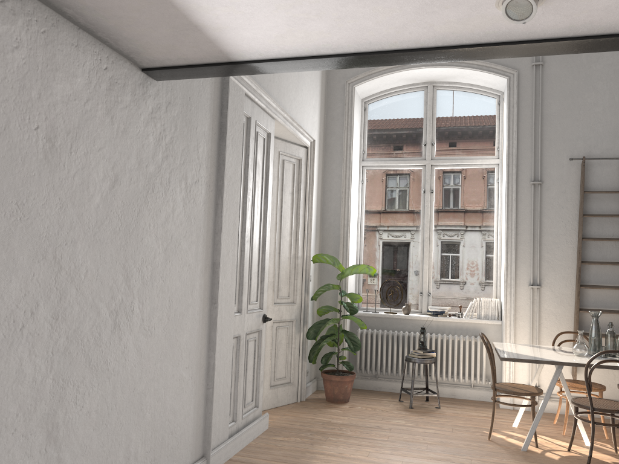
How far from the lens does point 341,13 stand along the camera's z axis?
2.16 meters

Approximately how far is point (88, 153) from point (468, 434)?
4074 millimetres

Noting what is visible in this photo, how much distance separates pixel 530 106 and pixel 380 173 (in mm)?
1948

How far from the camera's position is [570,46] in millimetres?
2340

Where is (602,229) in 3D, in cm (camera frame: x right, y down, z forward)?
(317, -7, 581)

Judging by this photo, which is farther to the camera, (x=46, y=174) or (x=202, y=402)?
(x=202, y=402)

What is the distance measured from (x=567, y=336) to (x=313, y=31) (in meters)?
4.89

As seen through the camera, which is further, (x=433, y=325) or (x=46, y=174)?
(x=433, y=325)

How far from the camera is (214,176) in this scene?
12.2 feet

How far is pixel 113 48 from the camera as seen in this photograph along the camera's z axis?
8.52 ft

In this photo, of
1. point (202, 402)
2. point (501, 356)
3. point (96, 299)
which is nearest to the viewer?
point (96, 299)

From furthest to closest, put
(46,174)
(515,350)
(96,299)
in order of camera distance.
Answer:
(515,350), (96,299), (46,174)

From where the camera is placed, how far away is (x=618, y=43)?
230 cm

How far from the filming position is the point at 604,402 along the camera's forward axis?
4410 millimetres

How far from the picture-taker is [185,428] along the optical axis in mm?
3400

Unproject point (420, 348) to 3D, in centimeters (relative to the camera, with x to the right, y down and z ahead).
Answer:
(124, 126, 600)

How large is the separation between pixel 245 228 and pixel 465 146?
362 centimetres

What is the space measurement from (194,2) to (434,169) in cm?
514

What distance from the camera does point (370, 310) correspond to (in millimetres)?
6903

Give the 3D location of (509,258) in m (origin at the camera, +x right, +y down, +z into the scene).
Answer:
(2.26, 0.24, 6.03)

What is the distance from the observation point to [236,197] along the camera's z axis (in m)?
4.10

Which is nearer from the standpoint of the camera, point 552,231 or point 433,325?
point 552,231

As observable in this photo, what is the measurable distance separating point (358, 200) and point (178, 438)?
4341 mm
